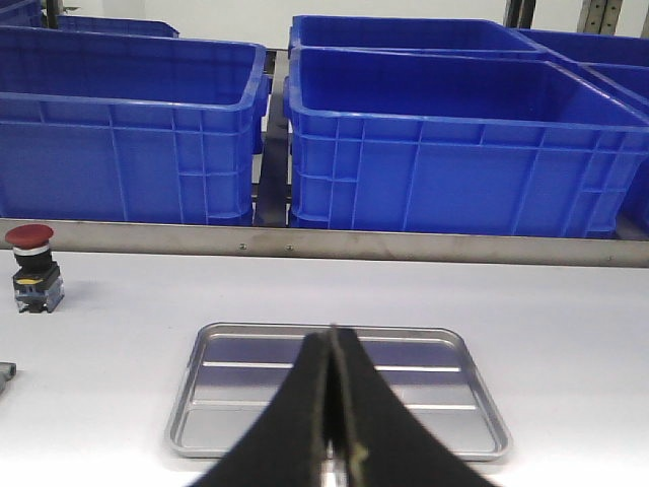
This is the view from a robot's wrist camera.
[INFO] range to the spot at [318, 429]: 8 cm
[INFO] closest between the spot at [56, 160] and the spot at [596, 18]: The spot at [56, 160]
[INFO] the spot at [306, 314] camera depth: 50 cm
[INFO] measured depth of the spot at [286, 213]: 63 cm
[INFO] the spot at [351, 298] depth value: 53 cm
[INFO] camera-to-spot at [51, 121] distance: 52 cm
